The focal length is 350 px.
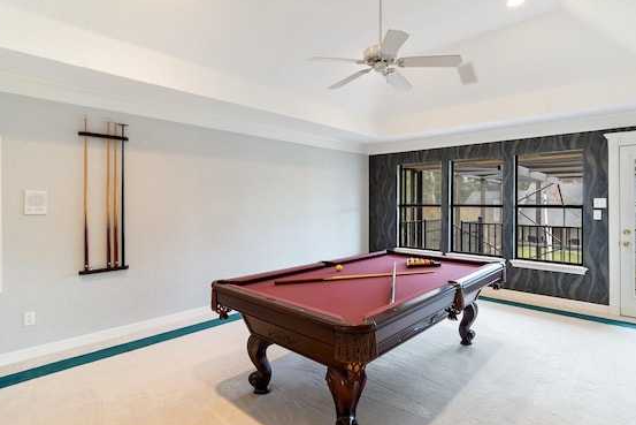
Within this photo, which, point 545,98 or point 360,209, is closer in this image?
point 545,98

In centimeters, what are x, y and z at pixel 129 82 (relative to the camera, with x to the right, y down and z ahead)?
(-179, -123, 332)

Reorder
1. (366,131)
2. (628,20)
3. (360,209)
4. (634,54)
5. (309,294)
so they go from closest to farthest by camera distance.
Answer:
(309,294)
(628,20)
(634,54)
(366,131)
(360,209)

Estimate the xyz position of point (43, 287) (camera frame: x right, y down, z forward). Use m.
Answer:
(-2.60, 0.71, 3.25)

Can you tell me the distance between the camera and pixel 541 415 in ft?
7.66

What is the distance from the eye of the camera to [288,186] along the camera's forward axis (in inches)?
215

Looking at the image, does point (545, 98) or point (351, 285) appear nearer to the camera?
point (351, 285)

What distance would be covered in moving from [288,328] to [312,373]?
106 cm

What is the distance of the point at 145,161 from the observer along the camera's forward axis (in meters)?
3.93

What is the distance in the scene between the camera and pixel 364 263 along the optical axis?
3732 mm

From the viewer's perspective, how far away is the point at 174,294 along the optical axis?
13.6ft

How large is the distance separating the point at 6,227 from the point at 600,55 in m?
6.16

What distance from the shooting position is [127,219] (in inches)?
149

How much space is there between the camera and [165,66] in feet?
11.4

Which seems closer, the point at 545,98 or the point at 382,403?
the point at 382,403

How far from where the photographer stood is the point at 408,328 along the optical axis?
2117mm

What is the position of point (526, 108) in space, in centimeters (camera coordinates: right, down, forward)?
(269, -133, 460)

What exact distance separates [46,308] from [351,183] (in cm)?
488

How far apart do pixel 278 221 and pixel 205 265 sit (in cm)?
133

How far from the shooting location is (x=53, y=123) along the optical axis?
331 centimetres

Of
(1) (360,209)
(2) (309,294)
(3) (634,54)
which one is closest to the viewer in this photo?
(2) (309,294)

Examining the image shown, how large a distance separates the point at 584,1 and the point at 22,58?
4800 mm

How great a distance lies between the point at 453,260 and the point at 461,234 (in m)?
3.66
